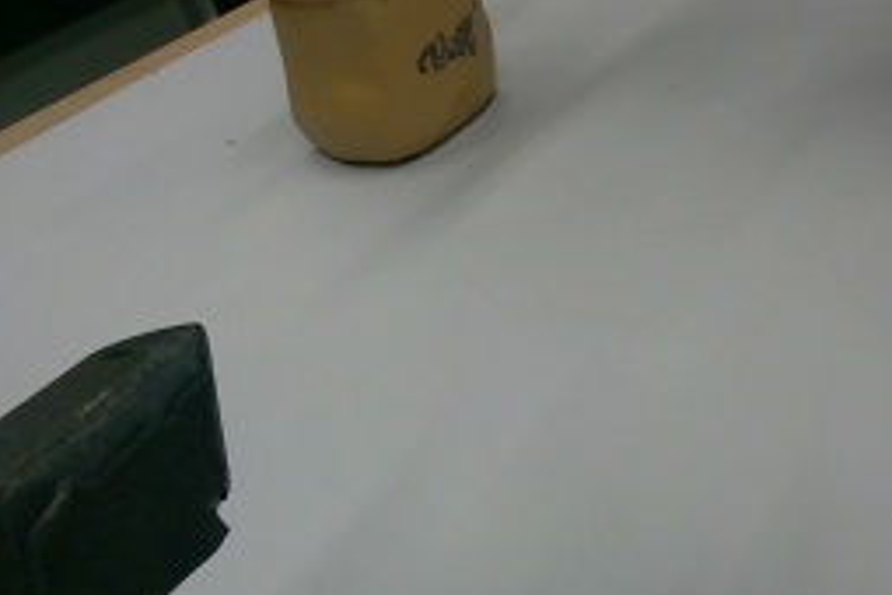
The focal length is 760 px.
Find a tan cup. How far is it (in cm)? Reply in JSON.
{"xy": [383, 33], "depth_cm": 25.6}
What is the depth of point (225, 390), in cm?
21.4
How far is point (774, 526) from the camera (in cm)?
15.4
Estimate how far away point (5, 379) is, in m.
0.236
